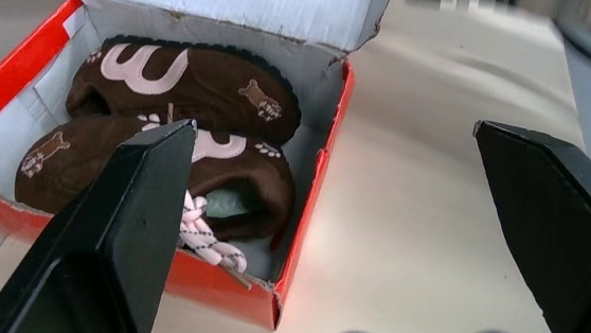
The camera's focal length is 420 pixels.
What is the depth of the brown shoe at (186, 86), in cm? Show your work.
Actual size: about 13.5 cm
Edge pixels: (77, 72), (297, 101)
Size in pixels = sqrt((297 - 77)^2 + (101 - 72)^2) = 222 px
Depth = focal length * actual size / size in pixels = 420 * 13.5 / 222 = 25.5 cm
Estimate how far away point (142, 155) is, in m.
0.076
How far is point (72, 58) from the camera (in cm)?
26.6
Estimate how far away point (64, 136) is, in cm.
21.8
